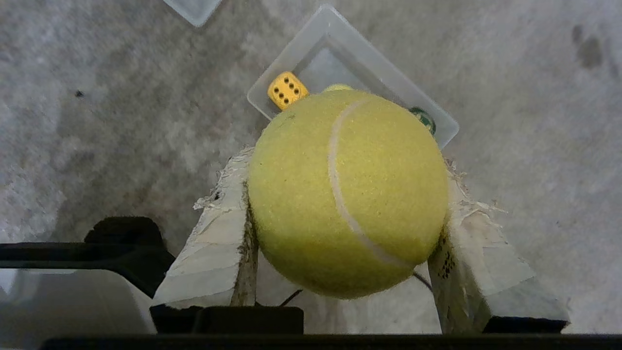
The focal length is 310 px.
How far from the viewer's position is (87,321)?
318 millimetres

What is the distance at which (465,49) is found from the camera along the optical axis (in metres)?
0.511

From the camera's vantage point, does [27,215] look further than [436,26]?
Yes

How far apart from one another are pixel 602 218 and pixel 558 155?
5.36 inches

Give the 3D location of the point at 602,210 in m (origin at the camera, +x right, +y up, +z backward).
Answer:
(0.500, -0.057, -0.532)

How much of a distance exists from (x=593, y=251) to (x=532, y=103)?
0.927ft

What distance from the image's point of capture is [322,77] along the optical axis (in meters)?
0.524

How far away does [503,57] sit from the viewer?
1.672ft

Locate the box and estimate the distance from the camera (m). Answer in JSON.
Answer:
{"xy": [369, 63], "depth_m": 0.496}

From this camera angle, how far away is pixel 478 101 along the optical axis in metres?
0.518

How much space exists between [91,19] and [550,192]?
0.844m

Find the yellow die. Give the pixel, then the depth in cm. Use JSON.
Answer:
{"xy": [288, 91], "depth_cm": 47.5}

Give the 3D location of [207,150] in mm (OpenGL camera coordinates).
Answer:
(-181, 46, -545)

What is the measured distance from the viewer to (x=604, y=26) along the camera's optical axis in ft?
1.642

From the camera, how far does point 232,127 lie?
1.768 ft

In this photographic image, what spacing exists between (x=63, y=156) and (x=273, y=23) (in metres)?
0.443

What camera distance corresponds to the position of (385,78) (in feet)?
1.625
